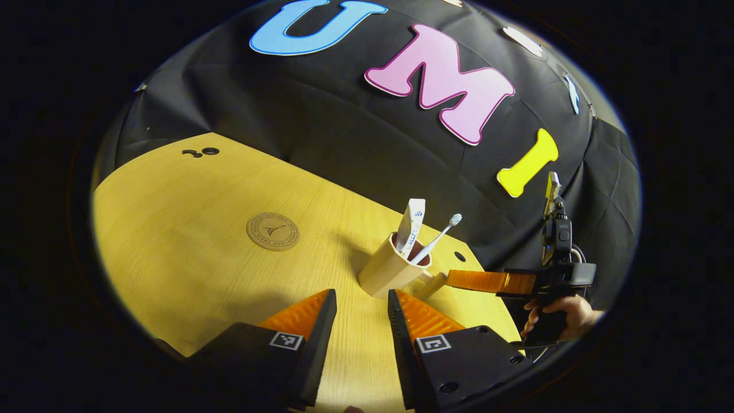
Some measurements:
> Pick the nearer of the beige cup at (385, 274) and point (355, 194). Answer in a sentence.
Comparing the beige cup at (385, 274) and point (355, 194), the smaller distance from the camera belongs to the beige cup at (385, 274).
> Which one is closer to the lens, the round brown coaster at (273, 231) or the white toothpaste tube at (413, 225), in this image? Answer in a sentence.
In the comparison between the round brown coaster at (273, 231) and the white toothpaste tube at (413, 225), the closer to the camera is the white toothpaste tube.
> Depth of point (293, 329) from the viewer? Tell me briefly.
Along the camera's viewing axis, point (293, 329) is 80 mm out.
